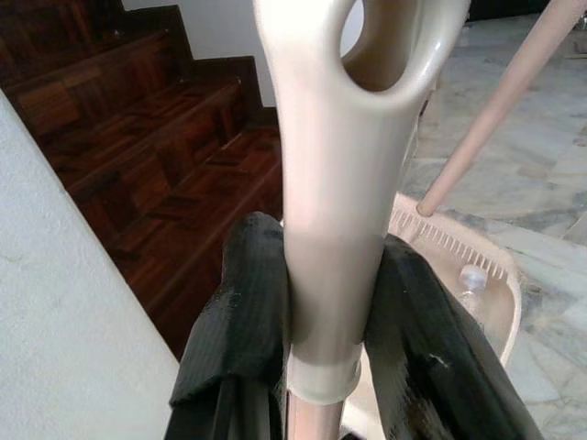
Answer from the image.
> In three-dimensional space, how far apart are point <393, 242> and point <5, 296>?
25.8 cm.
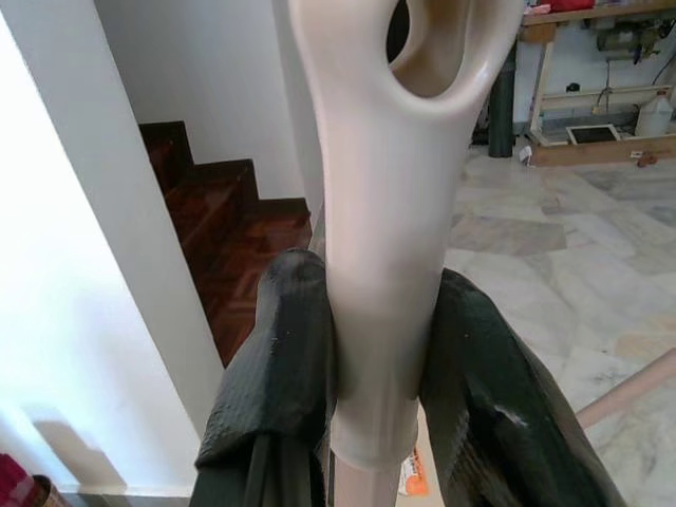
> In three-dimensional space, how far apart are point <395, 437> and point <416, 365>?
2.4 cm.
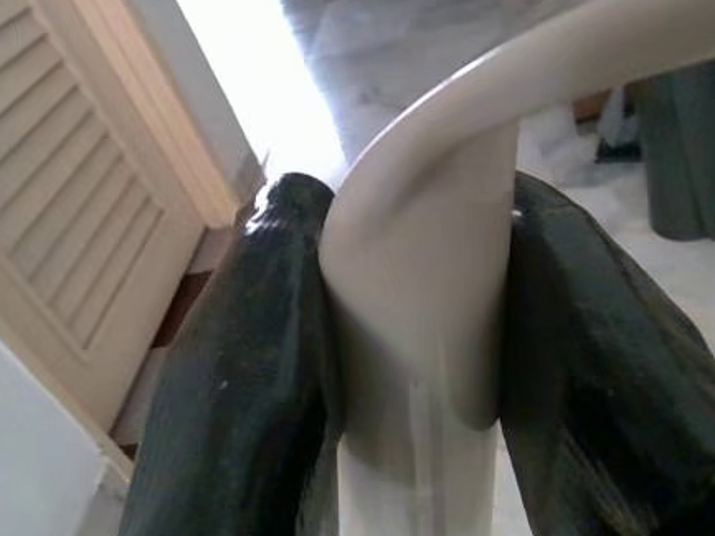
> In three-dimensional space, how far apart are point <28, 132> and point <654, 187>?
104.6 cm.
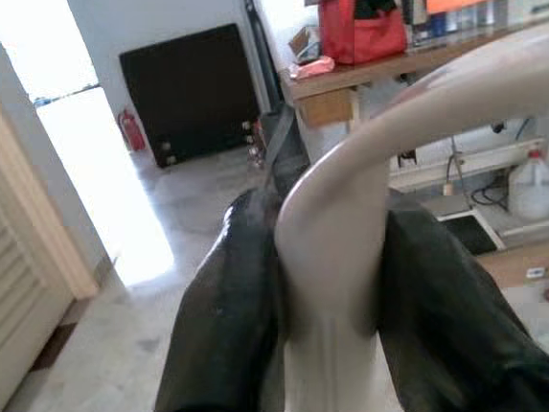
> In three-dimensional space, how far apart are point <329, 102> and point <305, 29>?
37.8 cm.
